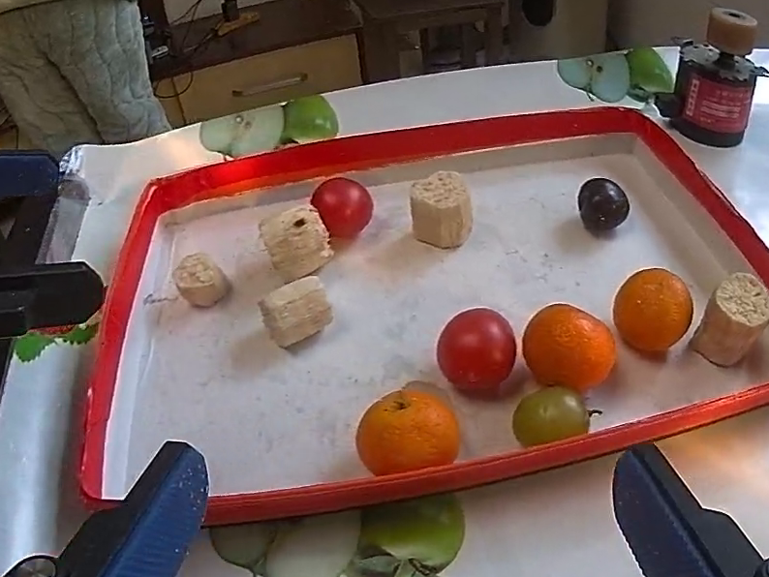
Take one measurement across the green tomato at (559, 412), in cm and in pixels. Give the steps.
Real span ~ 2.7 cm
Edges: (512, 424), (585, 406)
Span in the image = sqrt((585 - 512)**2 + (424 - 406)**2) = 75 px
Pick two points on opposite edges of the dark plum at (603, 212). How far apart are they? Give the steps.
Real span ~ 3.0 cm
Edges: (603, 177), (603, 236)
Span in the image = 236 - 177 = 59 px
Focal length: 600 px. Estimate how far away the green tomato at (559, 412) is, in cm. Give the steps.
Distance from the camera = focal length * real span / span in the image = 600 * 2.7 / 75 = 21.6 cm
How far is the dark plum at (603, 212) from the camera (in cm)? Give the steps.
Distance from the camera = focal length * real span / span in the image = 600 * 3.0 / 59 = 30.5 cm
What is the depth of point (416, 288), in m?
0.279
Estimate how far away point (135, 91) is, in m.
1.129
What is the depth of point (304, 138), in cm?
37.7
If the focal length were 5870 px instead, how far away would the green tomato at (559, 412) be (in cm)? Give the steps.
Distance from the camera = focal length * real span / span in the image = 5870 * 2.7 / 75 = 211.3 cm
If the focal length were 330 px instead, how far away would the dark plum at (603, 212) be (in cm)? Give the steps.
Distance from the camera = focal length * real span / span in the image = 330 * 3.0 / 59 = 16.8 cm
